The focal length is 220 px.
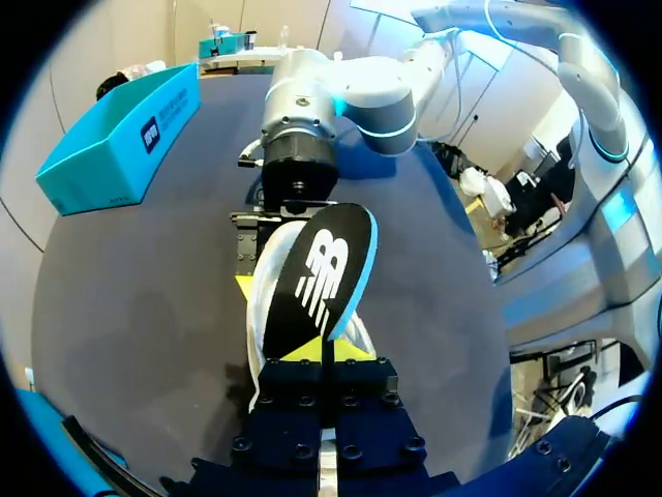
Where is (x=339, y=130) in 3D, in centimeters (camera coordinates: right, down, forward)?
(2.4, -28.3, 45.0)

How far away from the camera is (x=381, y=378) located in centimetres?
7.3

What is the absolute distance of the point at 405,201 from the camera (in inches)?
14.93

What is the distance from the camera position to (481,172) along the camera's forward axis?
1950mm

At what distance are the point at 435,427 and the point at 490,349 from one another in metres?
0.166

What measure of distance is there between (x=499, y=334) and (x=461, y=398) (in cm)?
14.5

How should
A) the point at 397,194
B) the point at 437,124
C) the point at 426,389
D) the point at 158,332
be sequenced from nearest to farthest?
the point at 158,332, the point at 426,389, the point at 397,194, the point at 437,124

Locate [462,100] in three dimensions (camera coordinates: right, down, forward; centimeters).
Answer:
(127.3, -145.2, 140.9)

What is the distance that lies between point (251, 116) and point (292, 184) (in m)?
0.389

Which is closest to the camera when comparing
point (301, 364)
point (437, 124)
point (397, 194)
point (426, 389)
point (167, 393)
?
point (301, 364)

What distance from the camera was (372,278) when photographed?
0.290m

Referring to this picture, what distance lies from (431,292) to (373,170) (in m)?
0.253

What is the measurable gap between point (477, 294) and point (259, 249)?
1.171 ft

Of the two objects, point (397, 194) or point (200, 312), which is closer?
point (200, 312)

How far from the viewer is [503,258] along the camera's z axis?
3.107ft

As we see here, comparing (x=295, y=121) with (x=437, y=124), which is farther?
(x=437, y=124)

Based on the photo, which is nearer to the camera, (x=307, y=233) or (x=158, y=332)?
(x=307, y=233)

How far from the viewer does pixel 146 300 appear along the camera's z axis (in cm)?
20.3

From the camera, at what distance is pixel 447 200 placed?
0.418 meters

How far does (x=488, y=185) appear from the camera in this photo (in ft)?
5.597

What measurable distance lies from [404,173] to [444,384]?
1.314 ft

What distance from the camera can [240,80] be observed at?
543 millimetres

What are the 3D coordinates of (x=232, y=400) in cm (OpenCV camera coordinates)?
(-10.6, 16.0, 18.2)
